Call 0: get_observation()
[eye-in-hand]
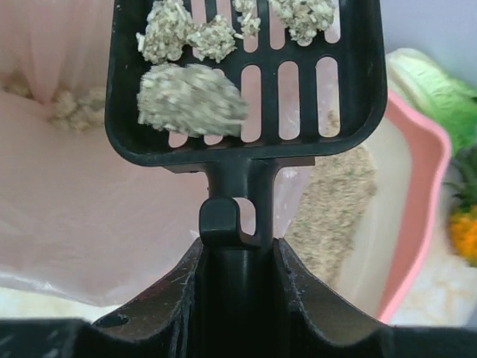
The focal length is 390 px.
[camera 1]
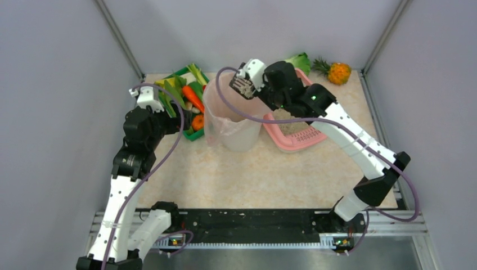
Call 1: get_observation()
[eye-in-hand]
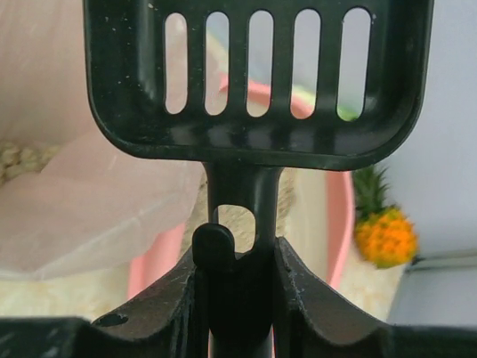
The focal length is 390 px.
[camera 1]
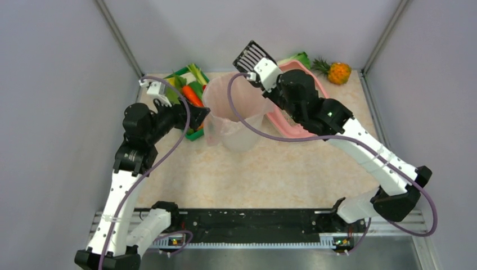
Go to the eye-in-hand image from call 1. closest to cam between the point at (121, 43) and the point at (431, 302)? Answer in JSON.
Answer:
{"result": "point at (121, 43)"}
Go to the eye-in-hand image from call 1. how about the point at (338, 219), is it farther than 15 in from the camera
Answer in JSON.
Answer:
{"result": true}
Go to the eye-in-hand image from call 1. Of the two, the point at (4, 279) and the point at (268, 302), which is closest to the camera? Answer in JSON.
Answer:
{"result": "point at (268, 302)"}
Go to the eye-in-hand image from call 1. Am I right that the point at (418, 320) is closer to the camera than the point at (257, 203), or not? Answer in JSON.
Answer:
{"result": false}
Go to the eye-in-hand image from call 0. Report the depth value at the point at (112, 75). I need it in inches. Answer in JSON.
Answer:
{"result_in": 6.0}
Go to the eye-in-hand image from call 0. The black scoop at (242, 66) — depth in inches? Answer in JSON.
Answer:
{"result_in": 6.3}
